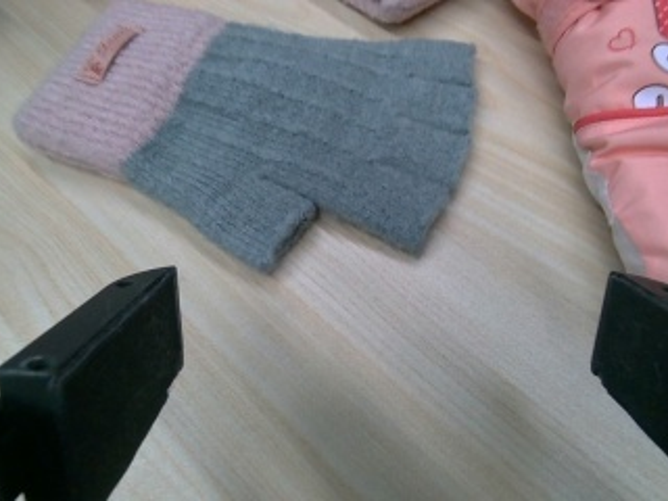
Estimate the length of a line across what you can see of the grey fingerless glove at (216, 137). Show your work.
Actual size ≈ 16.4 cm
Edges: (18, 111), (461, 170)
Size in the image = √((461 − 18)² + (170 − 111)²) = 447 px
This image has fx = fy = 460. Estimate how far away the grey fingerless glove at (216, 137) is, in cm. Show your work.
Distance from the camera = focal length × actual size ÷ size in the image = 460 × 16.4 ÷ 447 = 16.9 cm
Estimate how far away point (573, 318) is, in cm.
13.1
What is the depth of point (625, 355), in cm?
8.1
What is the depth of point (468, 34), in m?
0.190
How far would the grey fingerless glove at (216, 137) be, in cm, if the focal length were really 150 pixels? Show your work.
Distance from the camera = focal length × actual size ÷ size in the image = 150 × 16.4 ÷ 447 = 5.5 cm
